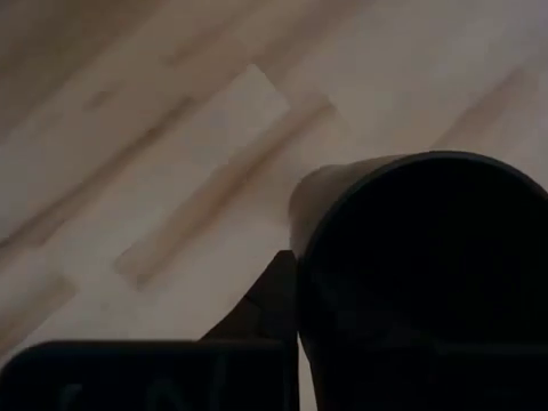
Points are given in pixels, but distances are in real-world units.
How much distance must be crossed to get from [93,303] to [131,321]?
3.1 cm

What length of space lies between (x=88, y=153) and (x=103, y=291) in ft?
0.328

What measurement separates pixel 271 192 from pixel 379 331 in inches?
8.62

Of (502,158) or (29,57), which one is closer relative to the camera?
(29,57)

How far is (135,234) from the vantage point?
266 millimetres

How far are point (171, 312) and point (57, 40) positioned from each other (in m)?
0.205

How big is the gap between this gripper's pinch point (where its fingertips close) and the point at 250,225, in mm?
170

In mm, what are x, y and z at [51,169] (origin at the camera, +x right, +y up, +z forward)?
(-154, 25, 252)

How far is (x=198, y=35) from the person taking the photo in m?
0.258

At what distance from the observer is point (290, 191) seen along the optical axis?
27.9 cm

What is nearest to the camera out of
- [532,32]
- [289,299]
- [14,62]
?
[289,299]

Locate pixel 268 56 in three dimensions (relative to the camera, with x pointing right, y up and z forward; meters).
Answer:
(-0.004, 0.107, 0.267)

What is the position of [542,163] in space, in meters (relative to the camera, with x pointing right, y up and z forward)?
(0.223, 0.035, 0.309)

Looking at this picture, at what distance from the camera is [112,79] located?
252 millimetres

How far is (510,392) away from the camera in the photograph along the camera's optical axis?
3.7cm

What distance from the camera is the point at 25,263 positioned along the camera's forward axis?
256mm

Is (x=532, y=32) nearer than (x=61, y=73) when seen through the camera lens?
No

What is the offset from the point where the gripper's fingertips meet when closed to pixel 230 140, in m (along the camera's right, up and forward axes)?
(-0.040, 0.067, 0.159)

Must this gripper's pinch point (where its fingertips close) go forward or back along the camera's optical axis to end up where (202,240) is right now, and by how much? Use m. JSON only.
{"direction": "forward", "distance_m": 0.164}

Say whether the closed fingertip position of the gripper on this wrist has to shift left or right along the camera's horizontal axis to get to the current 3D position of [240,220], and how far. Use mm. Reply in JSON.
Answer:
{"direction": "left", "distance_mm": 33}

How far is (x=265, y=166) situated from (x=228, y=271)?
0.084 metres

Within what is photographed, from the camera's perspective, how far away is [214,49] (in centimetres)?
26.1

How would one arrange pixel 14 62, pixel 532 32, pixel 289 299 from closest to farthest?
pixel 289 299
pixel 14 62
pixel 532 32

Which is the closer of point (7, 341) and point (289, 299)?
point (289, 299)

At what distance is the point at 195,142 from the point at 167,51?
0.212 feet

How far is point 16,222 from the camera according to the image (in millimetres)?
252

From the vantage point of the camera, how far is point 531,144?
30.5cm
